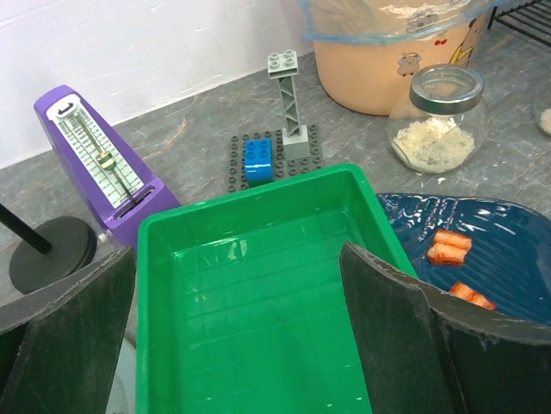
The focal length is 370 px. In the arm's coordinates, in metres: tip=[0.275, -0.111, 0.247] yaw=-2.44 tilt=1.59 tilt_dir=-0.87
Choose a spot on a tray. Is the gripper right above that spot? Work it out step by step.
Tray: pixel (246, 349)
Where the gripper would land: (300, 401)
Offset right in the picture ≈ -0.046 m
Offset up in the picture ≈ 0.048 m
Picture right, in the arm's axes = (cos(yaw), sin(yaw)) = (cos(-2.44), sin(-2.44)) = (-0.764, -0.645)
Picture up, in the arm's axes = (-sin(yaw), cos(yaw)) = (0.645, -0.764)
Move = offset right × picture right + offset up × picture up = -0.046 × (-0.764, -0.645) + 0.048 × (0.645, -0.764) = (0.066, -0.007) m
Target = tip + move = (0.275, -0.111) + (0.066, -0.007) = (0.341, -0.118) m
Length of the move = √(0.066² + (-0.007)²) = 0.066 m
Lined up (within 0.02 m)? 0.066 ≥ 0.02, so no
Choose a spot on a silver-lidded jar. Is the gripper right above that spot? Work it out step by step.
Silver-lidded jar: pixel (439, 118)
Where the gripper would land: (300, 401)
Offset right in the picture ≈ 0.178 m
Offset up in the picture ≈ 0.232 m
Picture right, in the arm's axes = (cos(yaw), sin(yaw)) = (cos(-2.44), sin(-2.44)) = (-0.764, -0.645)
Picture up, in the arm's axes = (-sin(yaw), cos(yaw)) = (0.645, -0.764)
Move = offset right × picture right + offset up × picture up = 0.178 × (-0.764, -0.645) + 0.232 × (0.645, -0.764) = (0.014, -0.292) m
Target = tip + move = (0.275, -0.111) + (0.014, -0.292) = (0.289, -0.403) m
Length of the move = √(0.014² + (-0.292)²) = 0.292 m
Lined up (within 0.02 m)? 0.292 ≥ 0.02, so no
